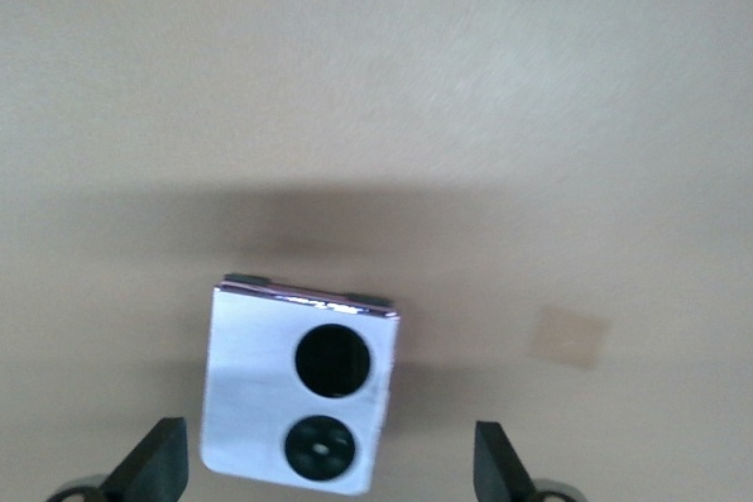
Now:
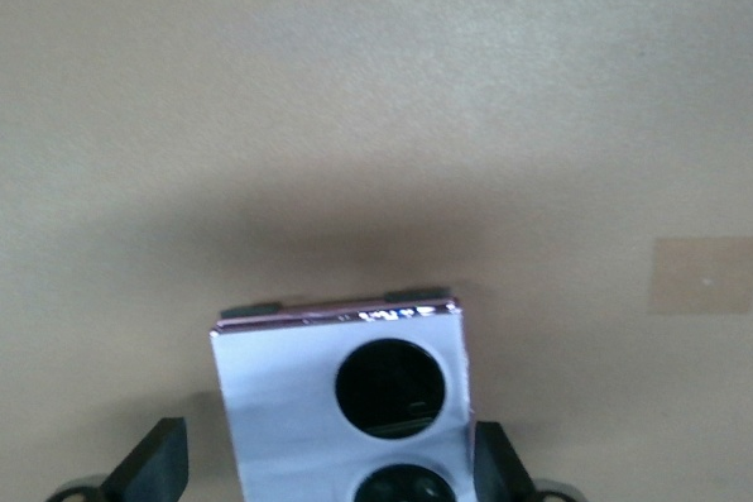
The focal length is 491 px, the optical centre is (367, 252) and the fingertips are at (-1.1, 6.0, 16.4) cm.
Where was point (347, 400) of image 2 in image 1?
[301, 362]
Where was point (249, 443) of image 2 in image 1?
[220, 375]
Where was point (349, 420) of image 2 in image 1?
[297, 376]
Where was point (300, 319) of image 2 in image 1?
[282, 295]
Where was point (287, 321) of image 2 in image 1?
[272, 295]
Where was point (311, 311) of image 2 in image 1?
[291, 292]
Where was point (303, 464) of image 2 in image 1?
[256, 400]
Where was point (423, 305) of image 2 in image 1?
[373, 309]
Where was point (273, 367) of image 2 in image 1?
[254, 325]
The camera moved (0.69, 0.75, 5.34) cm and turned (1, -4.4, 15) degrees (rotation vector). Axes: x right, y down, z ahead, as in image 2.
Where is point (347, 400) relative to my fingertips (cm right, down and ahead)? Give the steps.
Same point in image 1: (301, 362)
Lens distortion: small
With the camera's turn undone = (301, 362) rotated by (-1, 4.4, -15) degrees = (370, 379)
Shift in x = 370 − 347 = 23 px
Pixels from centre = 370 − 367 = 3 px
Depth = (focal length × move right − pixels from centre × move ahead) / shift = (491 × 0.69 − 3 × 5.34) / 23 = (338.79 − 16.02) / 23 = 322.77 / 23 = 14.0 cm
Right of the camera = (x − centre x) × depth / focal length = (347 − 367) × 14.0 / 491 = -0.6 cm
Down from the camera = (y − centre y) × depth / focal length = (400 − 252) × 14.0 / 491 = 4.2 cm
From the fingertips = (right, down, depth) − fingertips = (-0.6, 4.2, 14.0) − (-1.1, 6.0, 16.4) = (0.5, -1.8, -2.4) cm
If I closed now, would that point be between the fingertips? no
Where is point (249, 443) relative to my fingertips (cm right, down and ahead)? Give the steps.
Same point in image 1: (220, 375)
Lens distortion: small
With the camera's turn undone = (220, 375) rotated by (-1, 4.4, -15) degrees = (296, 411)
Shift in x = 296 − 249 = 47 px
Pixels from centre = 296 − 367 = -71 px
Depth = (focal length × move right − pixels from centre × move ahead) / shift = (491 × 0.69 − (-71) × 5.34) / 47 = (338.79 − (-379.14)) / 47 = 717.93 / 47 = 15.3 cm
Right of the camera = (x − centre x) × depth / focal length = (249 − 367) × 15.3 / 491 = -3.7 cm
Down from the camera = (y − centre y) × depth / focal length = (443 − 252) × 15.3 / 491 = 6.0 cm
From the fingertips = (right, down, depth) − fingertips = (-3.7, 6.0, 15.3) − (-1.1, 6.0, 16.4) = (-2.6, 0.0, -1.1) cm
If I closed now, would that point be between the fingertips? maybe
